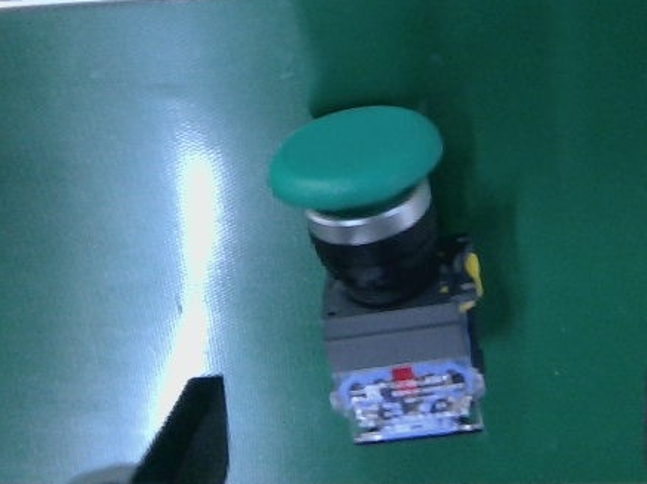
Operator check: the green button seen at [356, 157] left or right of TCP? left
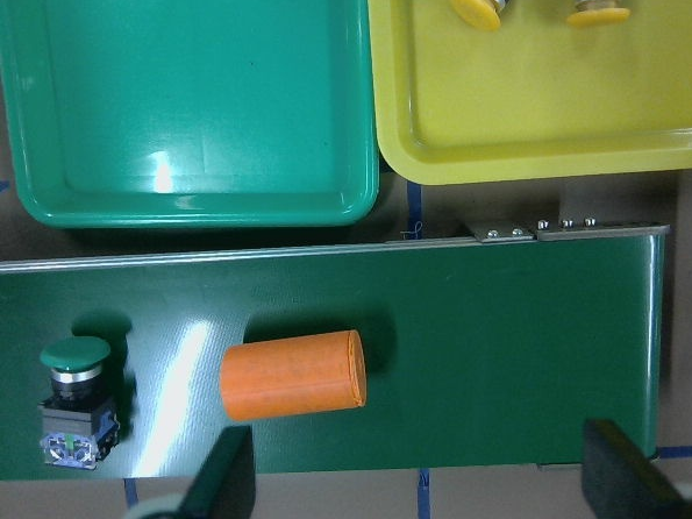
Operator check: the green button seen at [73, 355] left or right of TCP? left
